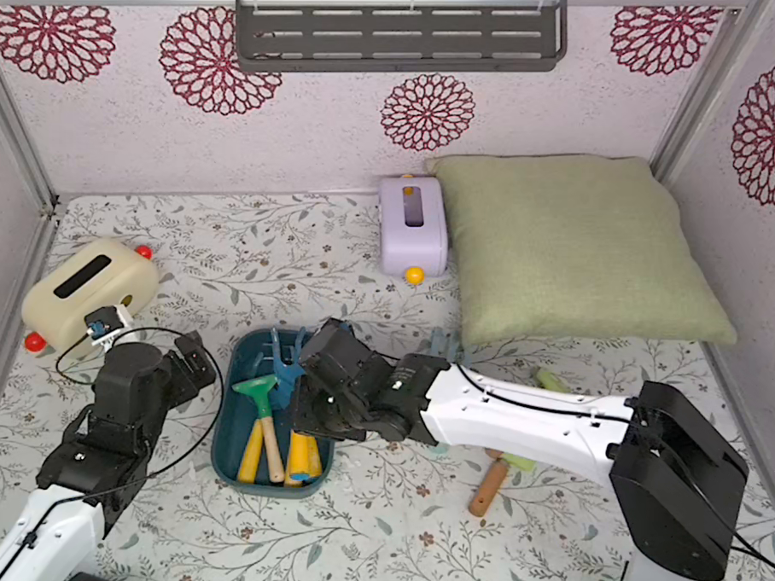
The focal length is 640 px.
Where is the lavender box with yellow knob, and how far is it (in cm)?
(413, 229), 106.2 cm
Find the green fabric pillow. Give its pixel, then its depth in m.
(546, 250), 0.985 m
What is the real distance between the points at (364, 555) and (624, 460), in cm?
46.4
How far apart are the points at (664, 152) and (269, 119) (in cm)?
73.7
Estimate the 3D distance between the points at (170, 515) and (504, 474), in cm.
46.4
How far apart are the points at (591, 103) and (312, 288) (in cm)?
60.3
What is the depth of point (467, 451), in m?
0.919
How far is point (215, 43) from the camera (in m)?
1.040
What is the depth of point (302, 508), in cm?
86.1
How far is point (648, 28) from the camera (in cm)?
103.0
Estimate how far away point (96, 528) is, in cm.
55.7
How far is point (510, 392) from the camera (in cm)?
55.8
